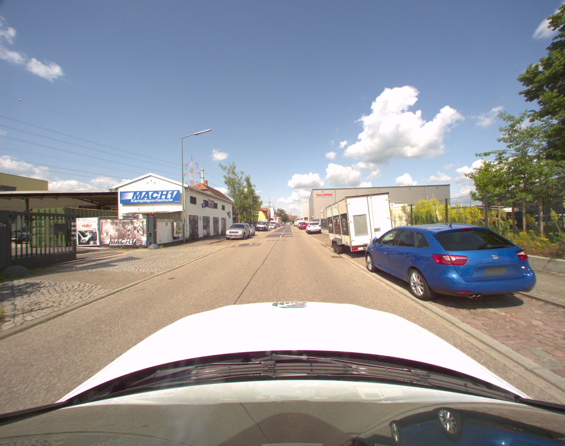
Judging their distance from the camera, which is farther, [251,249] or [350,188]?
[350,188]

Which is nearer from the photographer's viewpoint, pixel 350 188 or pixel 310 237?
pixel 310 237

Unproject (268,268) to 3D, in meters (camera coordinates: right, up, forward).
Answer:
(-0.64, -1.59, 7.34)

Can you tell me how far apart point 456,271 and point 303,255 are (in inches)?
282

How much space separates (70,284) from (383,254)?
858cm

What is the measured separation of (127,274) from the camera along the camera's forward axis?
23.0 feet

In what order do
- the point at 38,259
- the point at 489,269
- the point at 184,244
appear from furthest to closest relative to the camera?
the point at 184,244
the point at 38,259
the point at 489,269

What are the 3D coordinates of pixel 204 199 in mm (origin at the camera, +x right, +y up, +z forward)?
(-8365, 2212, 21607)

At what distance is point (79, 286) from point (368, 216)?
32.8ft

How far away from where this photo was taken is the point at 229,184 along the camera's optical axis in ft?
132

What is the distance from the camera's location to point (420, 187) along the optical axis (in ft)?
185

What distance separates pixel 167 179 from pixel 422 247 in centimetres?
1850

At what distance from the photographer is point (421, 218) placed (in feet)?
48.8

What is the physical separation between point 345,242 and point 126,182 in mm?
18019

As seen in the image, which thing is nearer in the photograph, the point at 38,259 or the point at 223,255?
the point at 38,259

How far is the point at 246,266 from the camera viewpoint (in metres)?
7.74

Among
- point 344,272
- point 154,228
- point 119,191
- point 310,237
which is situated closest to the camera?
point 344,272

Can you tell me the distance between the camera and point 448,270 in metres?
3.58

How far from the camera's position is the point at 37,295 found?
500cm

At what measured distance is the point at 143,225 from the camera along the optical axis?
43.7 feet

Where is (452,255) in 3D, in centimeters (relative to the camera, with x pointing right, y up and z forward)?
(279, -56, 355)

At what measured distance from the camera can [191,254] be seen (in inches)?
460

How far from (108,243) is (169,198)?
524 cm
